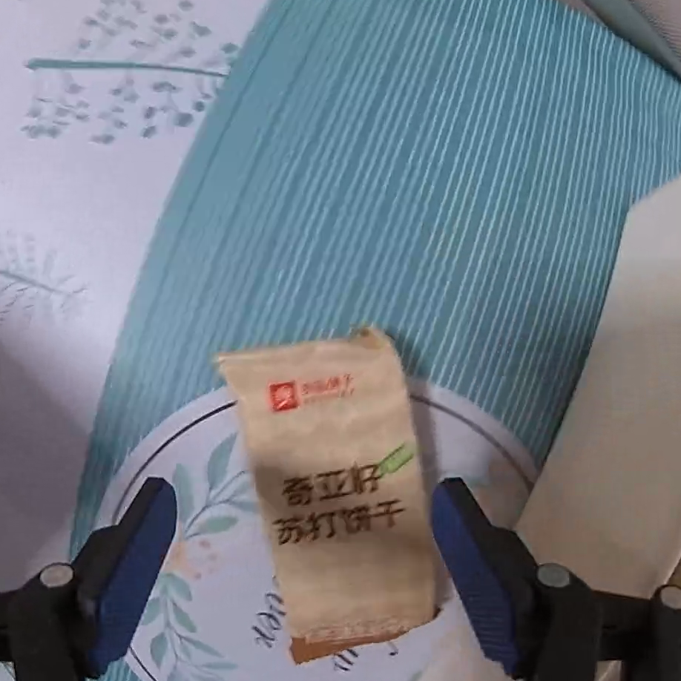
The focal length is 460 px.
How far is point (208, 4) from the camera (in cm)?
16.7
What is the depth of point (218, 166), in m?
0.17
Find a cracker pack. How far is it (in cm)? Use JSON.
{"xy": [340, 491], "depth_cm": 16.4}
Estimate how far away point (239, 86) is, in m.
0.17
